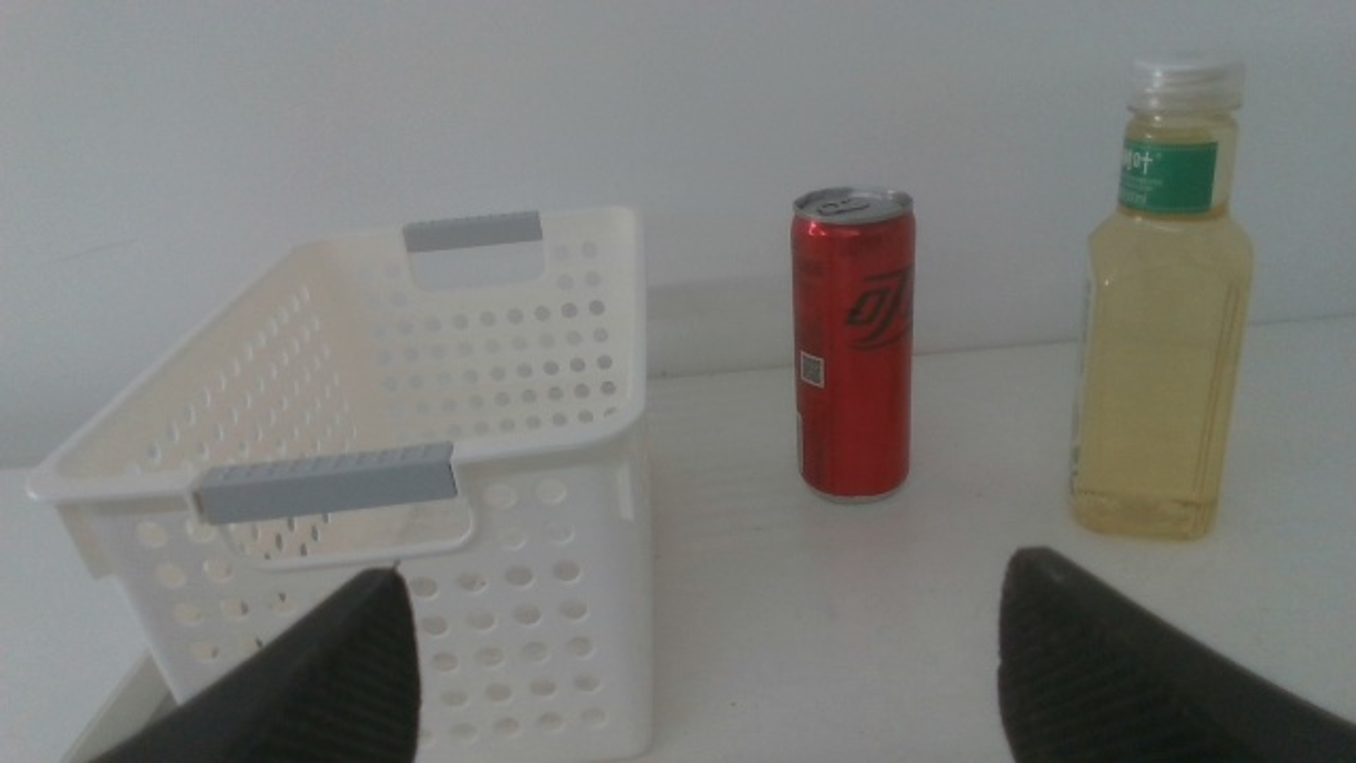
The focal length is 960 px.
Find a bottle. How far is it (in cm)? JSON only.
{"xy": [1170, 246], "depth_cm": 37.7}
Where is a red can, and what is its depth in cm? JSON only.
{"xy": [854, 221], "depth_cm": 40.9}
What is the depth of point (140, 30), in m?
0.541
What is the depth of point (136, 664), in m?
0.422
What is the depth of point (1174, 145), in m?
0.358
